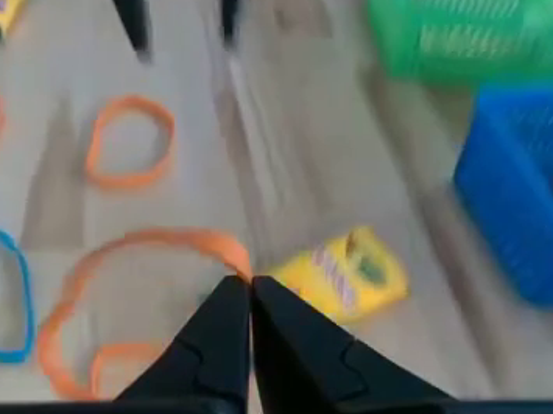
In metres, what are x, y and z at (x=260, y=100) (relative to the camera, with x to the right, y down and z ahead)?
(-0.011, -0.068, 0.325)

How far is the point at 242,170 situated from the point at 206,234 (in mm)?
49

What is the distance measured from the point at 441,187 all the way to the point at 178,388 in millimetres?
280

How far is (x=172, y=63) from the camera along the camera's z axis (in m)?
0.328

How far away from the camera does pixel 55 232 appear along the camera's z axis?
0.781 ft

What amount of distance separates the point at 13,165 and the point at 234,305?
218 millimetres

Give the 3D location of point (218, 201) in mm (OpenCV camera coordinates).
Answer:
(-32, -3, 272)

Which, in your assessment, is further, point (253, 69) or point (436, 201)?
point (253, 69)

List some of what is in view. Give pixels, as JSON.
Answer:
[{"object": "orange rubber band", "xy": [144, 262]}]

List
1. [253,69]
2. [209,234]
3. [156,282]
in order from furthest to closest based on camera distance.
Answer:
1. [253,69]
2. [209,234]
3. [156,282]

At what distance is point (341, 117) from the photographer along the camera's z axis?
0.332 m

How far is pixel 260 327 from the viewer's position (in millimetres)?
86

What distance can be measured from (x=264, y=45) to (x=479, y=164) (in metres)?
0.165

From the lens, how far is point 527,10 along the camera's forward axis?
0.426 meters

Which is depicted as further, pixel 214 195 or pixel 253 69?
pixel 253 69

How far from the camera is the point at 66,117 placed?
281mm

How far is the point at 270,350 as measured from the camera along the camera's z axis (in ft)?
0.274

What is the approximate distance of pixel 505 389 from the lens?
24.7 cm
